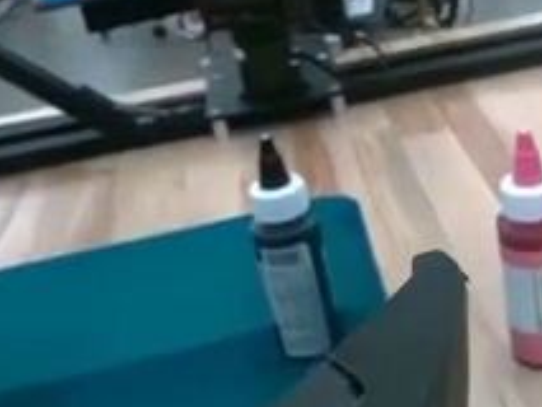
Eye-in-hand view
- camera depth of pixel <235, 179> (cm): 68.0
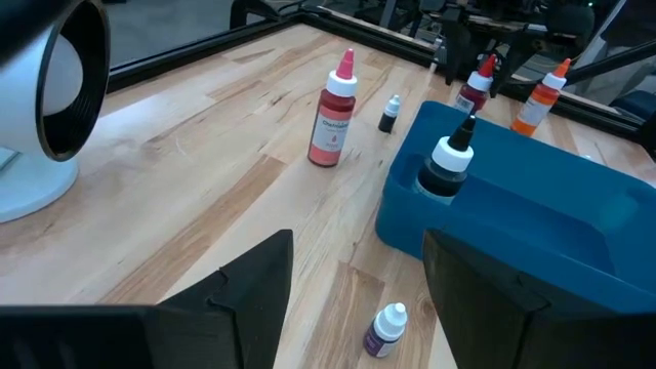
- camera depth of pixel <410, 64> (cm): 69.3
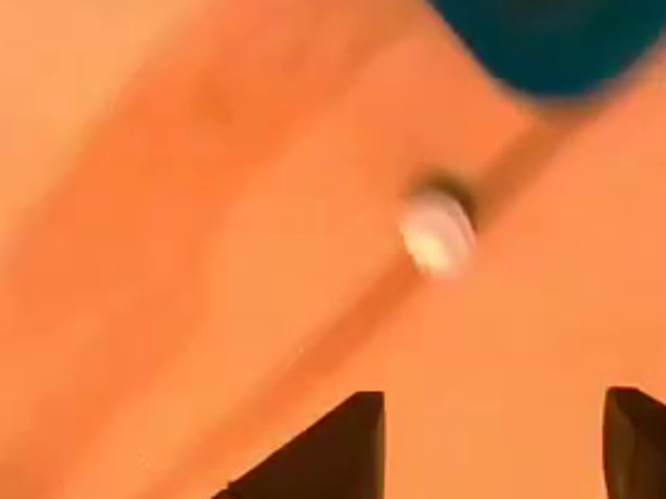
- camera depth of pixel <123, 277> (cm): 26.5
